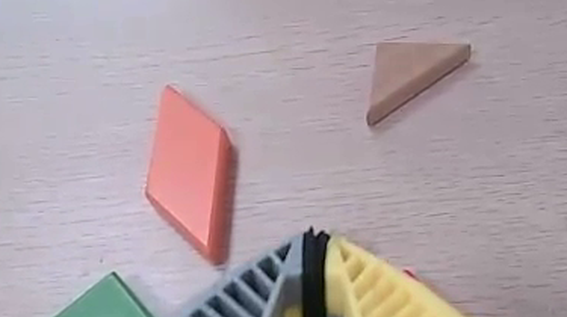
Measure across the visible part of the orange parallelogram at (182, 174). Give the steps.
Actual size ≈ 3.0 cm
Edge pixels: (147, 170), (236, 180)
Apparent size = √((236 − 147)² + (180 − 170)²) = 90 px
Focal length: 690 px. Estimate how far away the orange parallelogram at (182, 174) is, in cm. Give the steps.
Distance from the camera = focal length × actual size / apparent size = 690 × 3.0 / 90 = 23.0 cm
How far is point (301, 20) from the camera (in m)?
0.28
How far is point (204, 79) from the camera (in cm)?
26.4
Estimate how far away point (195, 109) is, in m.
0.24
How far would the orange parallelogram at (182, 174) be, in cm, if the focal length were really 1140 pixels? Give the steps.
Distance from the camera = focal length × actual size / apparent size = 1140 × 3.0 / 90 = 38.0 cm
